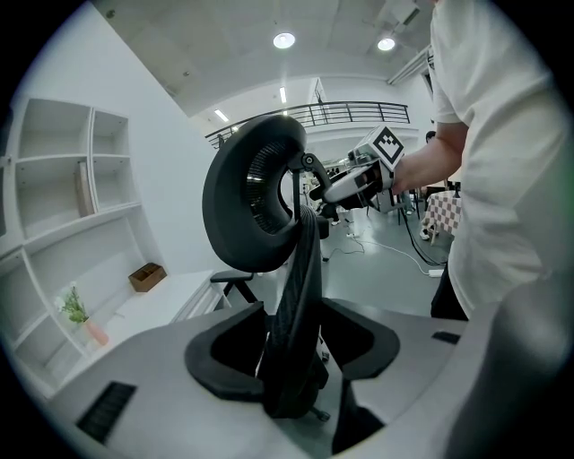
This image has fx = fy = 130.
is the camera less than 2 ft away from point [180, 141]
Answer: no
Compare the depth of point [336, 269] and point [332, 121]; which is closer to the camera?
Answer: point [336, 269]
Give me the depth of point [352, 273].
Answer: 5.2 ft
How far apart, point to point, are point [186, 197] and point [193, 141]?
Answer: 3.0 ft
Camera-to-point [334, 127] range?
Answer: 11.6 ft
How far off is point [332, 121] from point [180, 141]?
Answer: 15.0 ft
